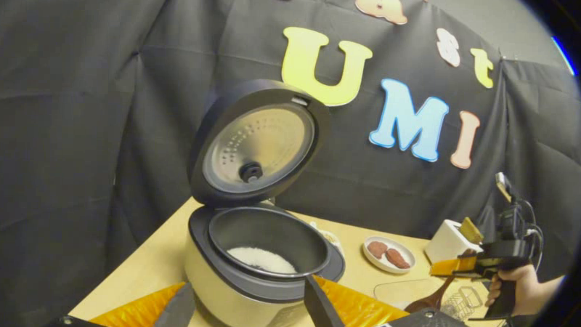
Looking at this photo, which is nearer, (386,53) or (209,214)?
(209,214)

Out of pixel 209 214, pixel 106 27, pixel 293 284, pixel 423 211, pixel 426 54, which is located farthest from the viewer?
pixel 423 211

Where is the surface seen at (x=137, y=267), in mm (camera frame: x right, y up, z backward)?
(-308, -245, -358)

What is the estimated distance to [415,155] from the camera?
0.982 metres

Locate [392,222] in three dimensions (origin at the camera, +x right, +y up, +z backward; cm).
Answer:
(52.5, -32.4, -105.7)

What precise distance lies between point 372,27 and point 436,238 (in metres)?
1.054

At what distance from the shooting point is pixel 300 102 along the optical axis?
35.6 cm

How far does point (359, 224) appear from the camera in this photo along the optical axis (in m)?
1.037

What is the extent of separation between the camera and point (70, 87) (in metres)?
0.443

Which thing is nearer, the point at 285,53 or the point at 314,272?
the point at 314,272

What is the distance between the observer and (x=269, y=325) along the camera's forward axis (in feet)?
0.875

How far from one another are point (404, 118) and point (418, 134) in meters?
0.120

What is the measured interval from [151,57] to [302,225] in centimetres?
91.5

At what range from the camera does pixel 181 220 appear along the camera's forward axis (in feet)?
2.052

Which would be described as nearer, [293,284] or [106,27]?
[293,284]

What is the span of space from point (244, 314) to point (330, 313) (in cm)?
23.7

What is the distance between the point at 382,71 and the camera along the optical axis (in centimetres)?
89.0

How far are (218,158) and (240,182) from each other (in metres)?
0.094

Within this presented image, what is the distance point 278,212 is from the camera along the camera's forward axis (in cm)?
48.8

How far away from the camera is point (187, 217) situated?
651mm

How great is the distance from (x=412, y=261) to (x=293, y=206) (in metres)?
0.562

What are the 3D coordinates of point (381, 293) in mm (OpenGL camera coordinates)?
(274, -397, -518)

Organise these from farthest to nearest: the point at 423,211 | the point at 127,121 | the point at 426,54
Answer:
the point at 423,211, the point at 426,54, the point at 127,121
